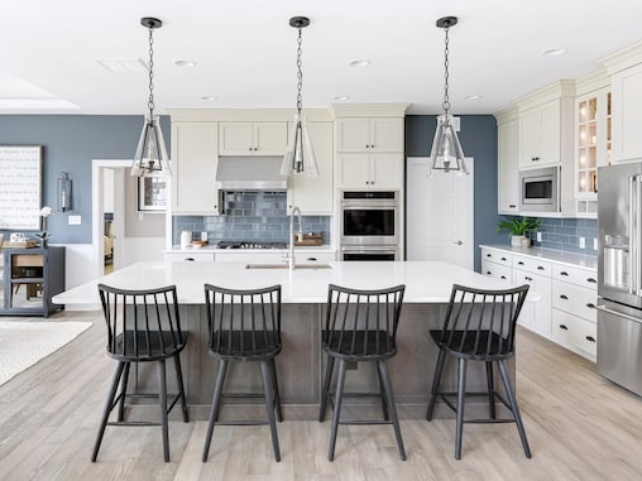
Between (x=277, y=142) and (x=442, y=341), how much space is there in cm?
372

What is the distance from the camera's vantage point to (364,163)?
18.8 ft

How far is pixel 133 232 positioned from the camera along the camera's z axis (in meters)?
8.40

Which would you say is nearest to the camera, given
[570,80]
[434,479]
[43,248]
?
[434,479]

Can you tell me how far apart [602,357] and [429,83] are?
2.81 meters

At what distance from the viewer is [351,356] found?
8.53 feet

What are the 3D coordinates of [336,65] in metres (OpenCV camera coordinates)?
(0.13, -1.49, 4.23)

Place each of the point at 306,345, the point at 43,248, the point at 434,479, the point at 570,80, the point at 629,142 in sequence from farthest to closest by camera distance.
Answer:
1. the point at 43,248
2. the point at 570,80
3. the point at 629,142
4. the point at 306,345
5. the point at 434,479

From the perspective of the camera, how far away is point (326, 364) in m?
3.07

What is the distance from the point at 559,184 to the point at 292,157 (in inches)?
123

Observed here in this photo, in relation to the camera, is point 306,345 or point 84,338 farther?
point 84,338

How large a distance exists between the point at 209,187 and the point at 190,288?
3215 millimetres

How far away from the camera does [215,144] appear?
5871 millimetres

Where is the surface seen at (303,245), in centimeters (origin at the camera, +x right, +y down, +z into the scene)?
(-21, 6, 595)

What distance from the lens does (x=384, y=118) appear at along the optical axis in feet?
18.8

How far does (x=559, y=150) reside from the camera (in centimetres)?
496

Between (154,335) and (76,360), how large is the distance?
1.85 metres

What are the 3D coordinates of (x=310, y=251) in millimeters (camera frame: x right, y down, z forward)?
(-126, 129, 5679)

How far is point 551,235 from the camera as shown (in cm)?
573

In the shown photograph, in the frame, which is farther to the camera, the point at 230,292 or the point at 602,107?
the point at 602,107

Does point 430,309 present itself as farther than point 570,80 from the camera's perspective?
No

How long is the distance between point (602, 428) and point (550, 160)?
2866 millimetres

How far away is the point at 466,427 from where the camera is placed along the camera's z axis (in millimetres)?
3088
